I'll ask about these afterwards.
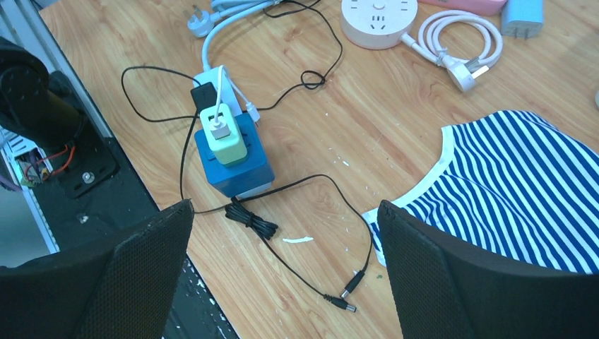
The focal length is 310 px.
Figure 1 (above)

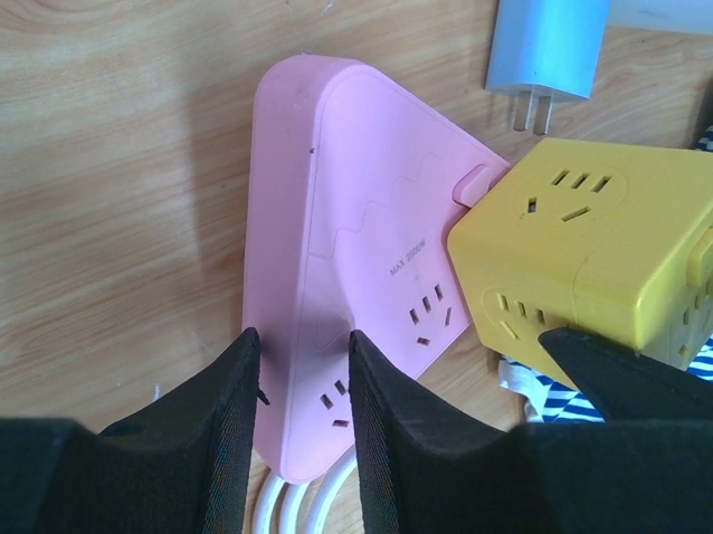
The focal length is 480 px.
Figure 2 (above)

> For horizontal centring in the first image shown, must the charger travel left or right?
left
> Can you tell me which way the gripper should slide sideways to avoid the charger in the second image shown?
left
